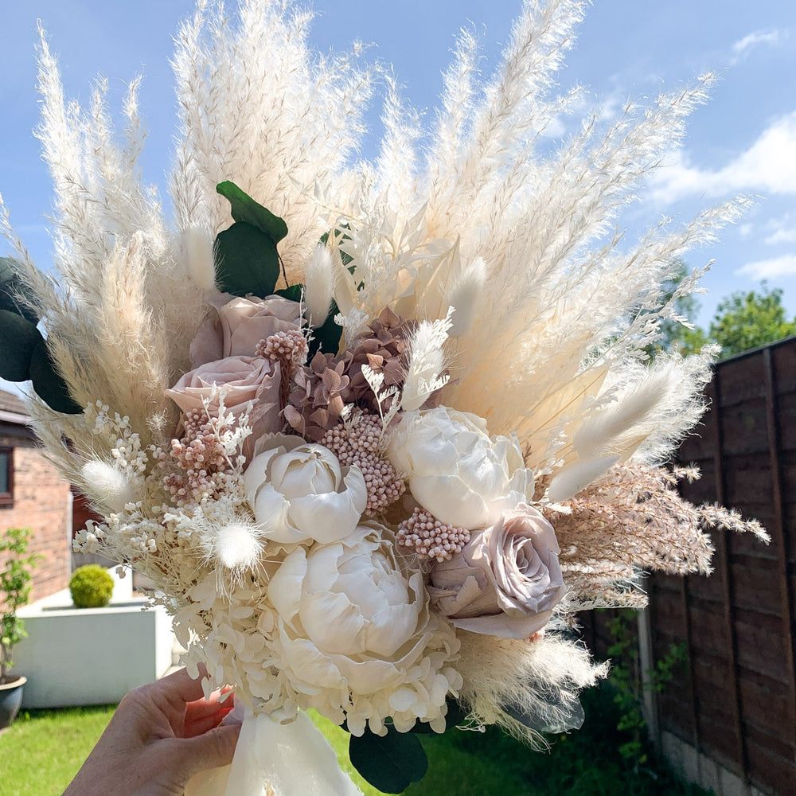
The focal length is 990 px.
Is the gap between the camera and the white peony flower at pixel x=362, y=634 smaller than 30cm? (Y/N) N
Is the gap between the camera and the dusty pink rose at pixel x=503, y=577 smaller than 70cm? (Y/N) Y
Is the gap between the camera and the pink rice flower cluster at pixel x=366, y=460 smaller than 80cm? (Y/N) Y
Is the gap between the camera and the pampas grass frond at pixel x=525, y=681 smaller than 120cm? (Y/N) Y
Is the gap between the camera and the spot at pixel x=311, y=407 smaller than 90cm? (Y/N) Y
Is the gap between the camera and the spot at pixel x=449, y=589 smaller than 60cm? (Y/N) Y
